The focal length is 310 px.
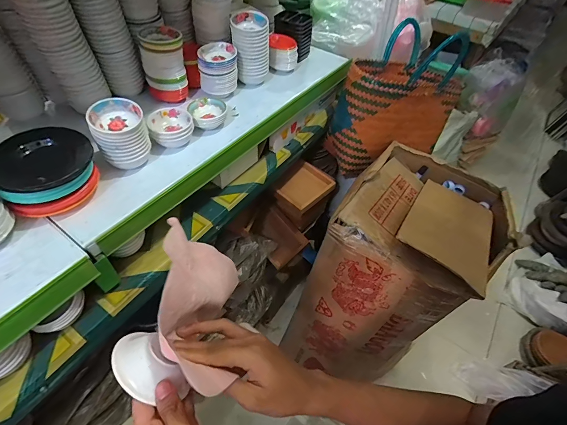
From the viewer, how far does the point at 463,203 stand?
853 millimetres

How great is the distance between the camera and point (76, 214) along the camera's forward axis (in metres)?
0.537

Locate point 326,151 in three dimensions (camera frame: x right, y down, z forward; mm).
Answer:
(151, -213, 1088)

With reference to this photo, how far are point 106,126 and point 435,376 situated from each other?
4.988 feet

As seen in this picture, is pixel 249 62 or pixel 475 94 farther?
pixel 475 94

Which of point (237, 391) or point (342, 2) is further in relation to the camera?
point (342, 2)

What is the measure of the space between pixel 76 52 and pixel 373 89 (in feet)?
2.189

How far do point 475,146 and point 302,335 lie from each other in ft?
5.429

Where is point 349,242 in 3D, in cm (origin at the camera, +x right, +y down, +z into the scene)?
(14.8, 6.8, 70.4)

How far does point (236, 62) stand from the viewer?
0.755 metres

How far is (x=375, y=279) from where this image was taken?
2.406 ft

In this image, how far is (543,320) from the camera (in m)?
1.379

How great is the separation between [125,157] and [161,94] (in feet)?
0.845

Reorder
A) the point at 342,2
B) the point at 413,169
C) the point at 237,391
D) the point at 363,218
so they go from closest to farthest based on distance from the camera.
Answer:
the point at 237,391, the point at 363,218, the point at 413,169, the point at 342,2

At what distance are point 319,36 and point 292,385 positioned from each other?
111.9 cm

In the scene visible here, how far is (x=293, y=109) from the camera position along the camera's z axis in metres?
0.838

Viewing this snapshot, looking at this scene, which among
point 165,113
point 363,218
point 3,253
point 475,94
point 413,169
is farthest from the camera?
point 475,94

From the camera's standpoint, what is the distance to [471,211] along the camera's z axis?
84.7 cm

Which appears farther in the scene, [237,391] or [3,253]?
[3,253]

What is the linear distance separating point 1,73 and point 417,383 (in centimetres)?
167.9

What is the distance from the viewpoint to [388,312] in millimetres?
787

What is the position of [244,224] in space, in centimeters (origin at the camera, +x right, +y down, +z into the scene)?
(-12.0, 3.7, 95.0)

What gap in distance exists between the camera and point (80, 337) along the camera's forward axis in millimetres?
536
